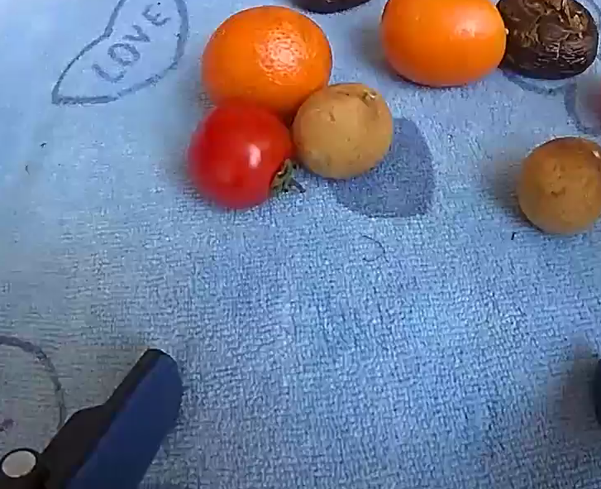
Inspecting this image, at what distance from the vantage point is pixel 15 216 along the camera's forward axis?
0.503 feet

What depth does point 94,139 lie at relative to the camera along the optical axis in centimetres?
16.8

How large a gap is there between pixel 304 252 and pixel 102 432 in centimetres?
7.0

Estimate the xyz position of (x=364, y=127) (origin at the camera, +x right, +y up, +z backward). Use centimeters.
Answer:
(1.6, 3.0, -12.9)

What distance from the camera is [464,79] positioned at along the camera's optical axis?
0.498ft

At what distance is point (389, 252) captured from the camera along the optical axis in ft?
0.42

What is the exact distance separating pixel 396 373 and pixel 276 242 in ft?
0.16

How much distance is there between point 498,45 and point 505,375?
0.10 metres

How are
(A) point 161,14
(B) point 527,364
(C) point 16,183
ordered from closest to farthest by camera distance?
(B) point 527,364, (C) point 16,183, (A) point 161,14

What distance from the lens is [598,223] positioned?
12.4 centimetres

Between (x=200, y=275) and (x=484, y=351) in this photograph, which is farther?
(x=200, y=275)

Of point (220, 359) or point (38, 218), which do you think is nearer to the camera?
point (220, 359)

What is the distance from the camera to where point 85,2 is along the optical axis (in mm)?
223

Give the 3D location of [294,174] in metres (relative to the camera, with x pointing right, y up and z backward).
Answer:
(-0.002, 0.020, -0.149)

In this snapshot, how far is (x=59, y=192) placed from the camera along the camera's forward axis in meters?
0.16

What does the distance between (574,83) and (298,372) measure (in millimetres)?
137

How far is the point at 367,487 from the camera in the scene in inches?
3.89

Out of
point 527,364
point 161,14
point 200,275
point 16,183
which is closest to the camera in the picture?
point 527,364

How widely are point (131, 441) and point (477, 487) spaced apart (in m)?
0.07

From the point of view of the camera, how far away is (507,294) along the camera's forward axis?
0.388 ft

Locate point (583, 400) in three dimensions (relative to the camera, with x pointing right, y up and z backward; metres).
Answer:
(0.064, -0.037, -0.100)

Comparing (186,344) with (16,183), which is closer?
(186,344)

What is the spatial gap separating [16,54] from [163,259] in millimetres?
157
